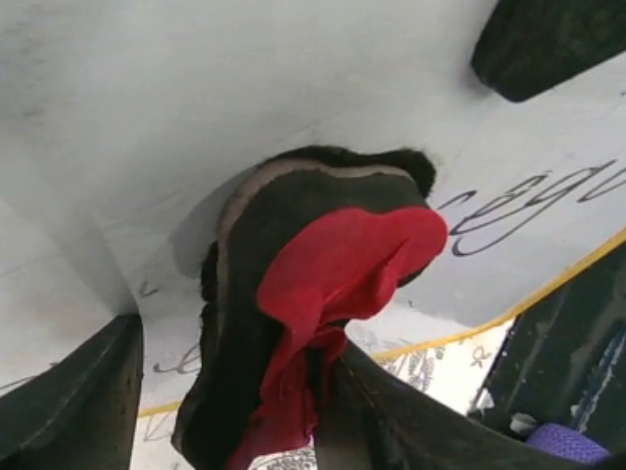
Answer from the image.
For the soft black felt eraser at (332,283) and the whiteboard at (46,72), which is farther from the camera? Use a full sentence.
Checking the soft black felt eraser at (332,283) against the whiteboard at (46,72), the farther from the camera turns out to be the soft black felt eraser.
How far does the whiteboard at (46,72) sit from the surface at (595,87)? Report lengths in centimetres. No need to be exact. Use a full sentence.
Measured point to point, the surface at (595,87) and the whiteboard at (46,72) are 9 centimetres apart.
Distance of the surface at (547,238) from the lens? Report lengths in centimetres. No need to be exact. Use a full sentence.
The camera is separated from the surface at (547,238) by 19 centimetres.
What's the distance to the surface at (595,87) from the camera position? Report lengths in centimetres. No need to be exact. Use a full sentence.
In this image, the depth of the surface at (595,87) is roughly 12 centimetres.
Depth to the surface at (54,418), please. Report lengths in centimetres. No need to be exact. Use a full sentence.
Measured from the camera, the surface at (54,418) is 8 centimetres away.
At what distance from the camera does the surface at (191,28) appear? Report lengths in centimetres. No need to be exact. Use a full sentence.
The depth of the surface at (191,28) is 7 centimetres.
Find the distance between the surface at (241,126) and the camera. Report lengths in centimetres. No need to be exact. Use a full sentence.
From the look of it, the surface at (241,126) is 9 centimetres from the camera.
